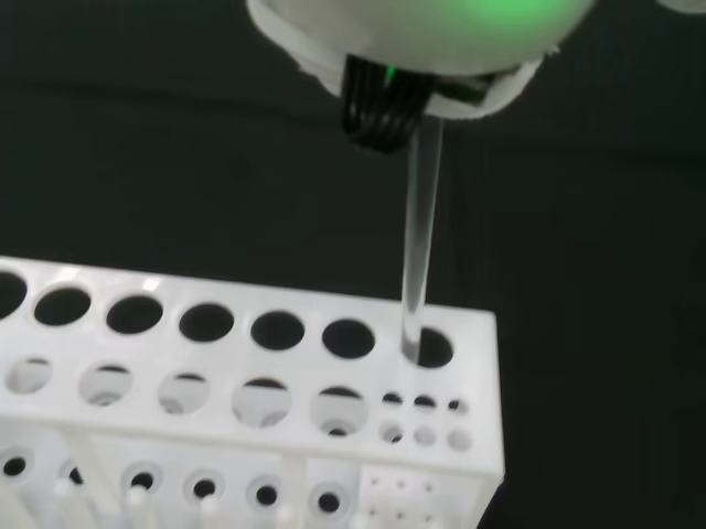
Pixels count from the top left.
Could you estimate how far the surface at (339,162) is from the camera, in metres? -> 0.473
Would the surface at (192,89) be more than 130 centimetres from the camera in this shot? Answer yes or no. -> No
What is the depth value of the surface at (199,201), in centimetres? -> 43.6
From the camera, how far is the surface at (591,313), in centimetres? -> 39.9
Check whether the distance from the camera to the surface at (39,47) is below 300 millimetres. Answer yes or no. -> No
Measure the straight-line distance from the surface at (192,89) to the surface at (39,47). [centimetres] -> 13.2
